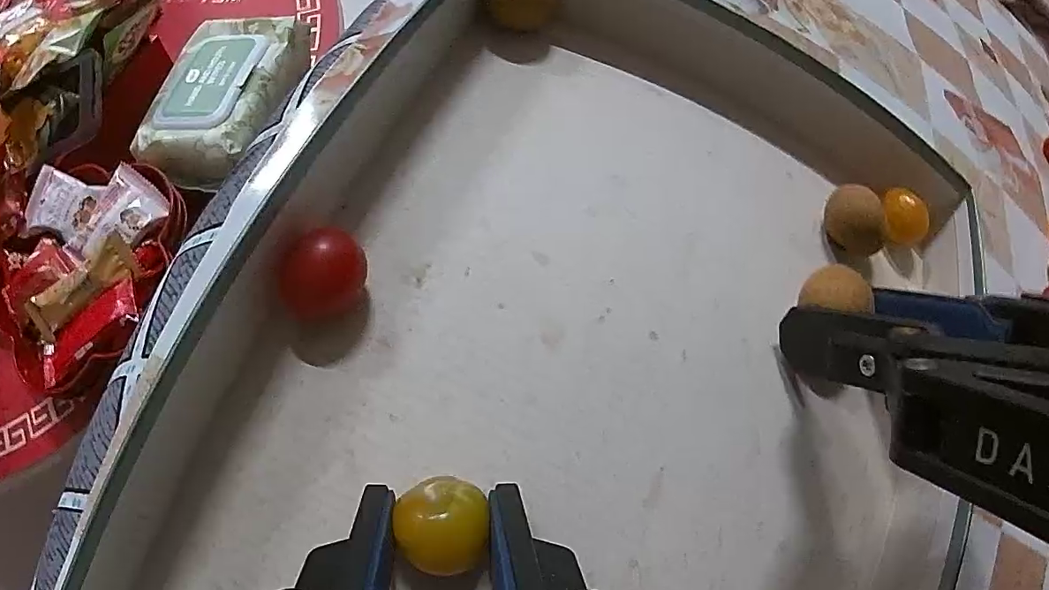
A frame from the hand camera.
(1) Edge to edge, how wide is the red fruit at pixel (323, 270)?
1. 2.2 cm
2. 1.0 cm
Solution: 1
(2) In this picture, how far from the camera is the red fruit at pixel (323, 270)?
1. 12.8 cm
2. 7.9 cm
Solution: 1
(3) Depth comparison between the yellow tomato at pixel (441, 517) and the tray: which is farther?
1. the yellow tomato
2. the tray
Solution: 2
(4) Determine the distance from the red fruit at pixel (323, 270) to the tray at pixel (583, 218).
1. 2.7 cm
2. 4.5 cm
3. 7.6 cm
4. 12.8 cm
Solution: 3
